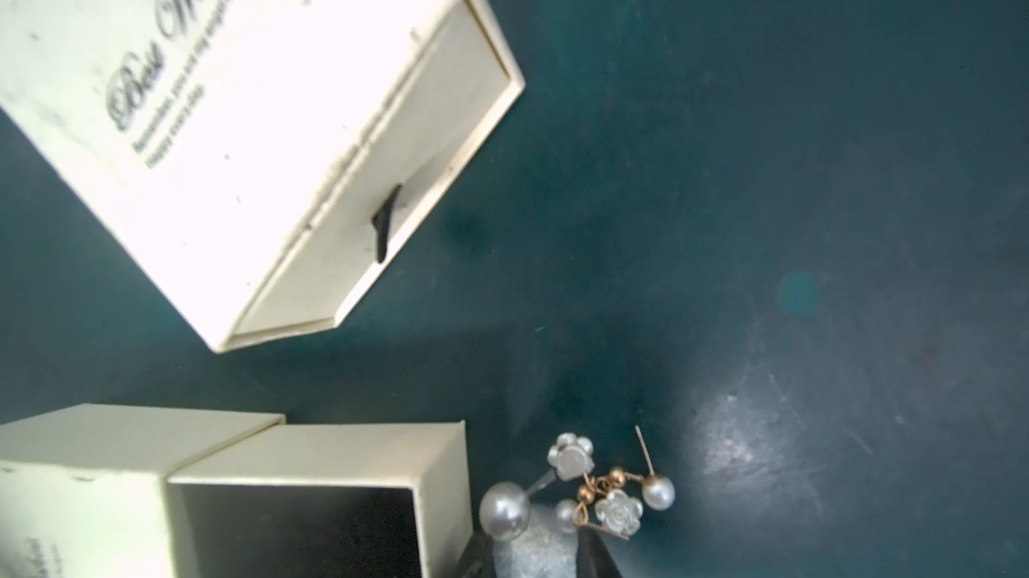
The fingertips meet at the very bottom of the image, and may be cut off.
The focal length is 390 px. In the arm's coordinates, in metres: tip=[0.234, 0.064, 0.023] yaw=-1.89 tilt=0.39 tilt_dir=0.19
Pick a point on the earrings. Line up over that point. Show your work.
Earrings: pixel (597, 493)
Where the gripper would land: (529, 528)
Offset right in the image: about 0.017 m
Offset up in the image: about 0.011 m
Image right, in the arm's axes = (cos(yaw), sin(yaw)) = (cos(-1.89), sin(-1.89)) = (-0.314, -0.949)
Image up, in the arm's axes = (-sin(yaw), cos(yaw)) = (0.949, -0.314)
Move = offset right * image right + offset up * image up = 0.017 * (-0.314, -0.949) + 0.011 * (0.949, -0.314) = (0.005, -0.020) m
New position = tip + move = (0.234, 0.064) + (0.005, -0.020) = (0.239, 0.044) m
Length of the move = sqrt(0.005^2 + (-0.020)^2) = 0.021 m
Already lined up (within 0.02 m)? 0.021 >= 0.02, so no
